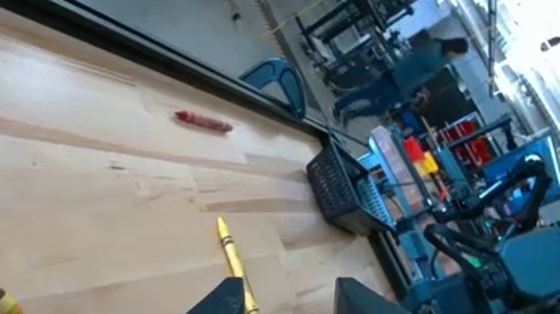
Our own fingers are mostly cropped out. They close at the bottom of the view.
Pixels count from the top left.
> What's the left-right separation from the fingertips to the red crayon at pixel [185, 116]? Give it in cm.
left by 7.2
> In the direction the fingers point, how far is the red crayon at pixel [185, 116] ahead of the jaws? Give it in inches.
12.7
